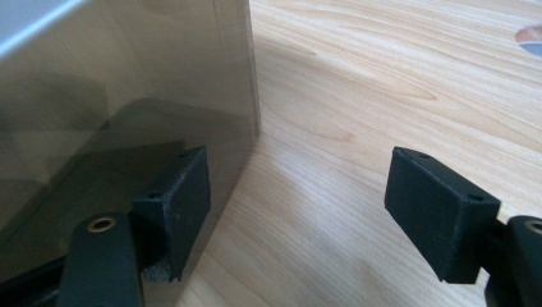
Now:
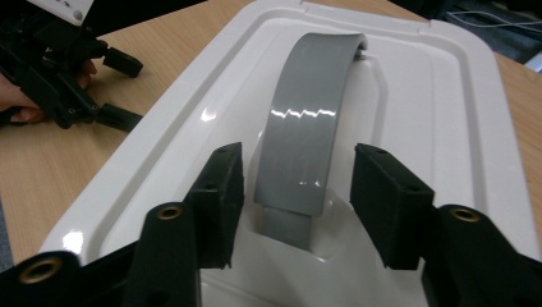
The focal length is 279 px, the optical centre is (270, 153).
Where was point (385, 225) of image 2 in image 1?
on the gripper
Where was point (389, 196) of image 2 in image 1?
on the gripper
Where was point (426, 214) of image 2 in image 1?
on the gripper
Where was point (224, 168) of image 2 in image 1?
on the gripper
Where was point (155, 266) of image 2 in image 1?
on the gripper
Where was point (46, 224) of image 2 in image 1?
out of view
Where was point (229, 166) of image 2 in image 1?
on the gripper
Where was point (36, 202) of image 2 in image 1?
out of view
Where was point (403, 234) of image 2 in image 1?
on the gripper
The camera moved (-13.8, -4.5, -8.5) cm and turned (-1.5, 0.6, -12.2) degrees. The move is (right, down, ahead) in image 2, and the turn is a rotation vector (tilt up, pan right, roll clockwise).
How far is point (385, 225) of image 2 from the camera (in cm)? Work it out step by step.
In image 1: it moves with the camera, so can't triangulate
Estimated depth ≈ 7.5 cm
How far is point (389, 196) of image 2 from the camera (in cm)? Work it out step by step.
In image 1: it moves with the camera, so can't triangulate
Estimated depth ≈ 7.2 cm
